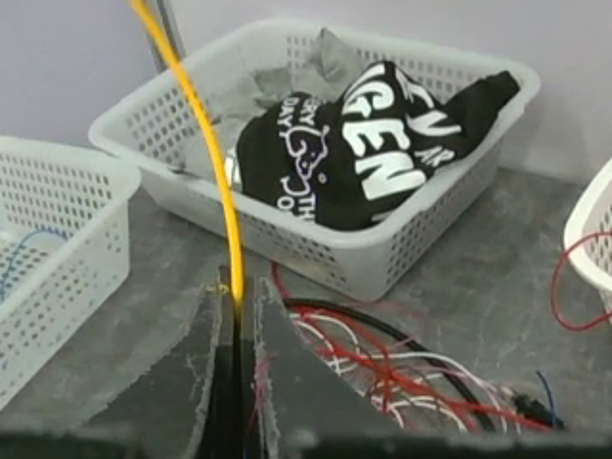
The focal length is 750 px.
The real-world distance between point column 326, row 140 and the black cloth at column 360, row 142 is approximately 30 mm.
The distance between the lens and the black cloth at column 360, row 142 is 563 mm.
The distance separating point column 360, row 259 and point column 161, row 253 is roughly 236 mm.
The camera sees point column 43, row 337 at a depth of 584 mm.
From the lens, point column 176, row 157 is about 737 mm away.
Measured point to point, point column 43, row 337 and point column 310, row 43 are 402 mm apart.
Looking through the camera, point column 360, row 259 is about 540 mm away.
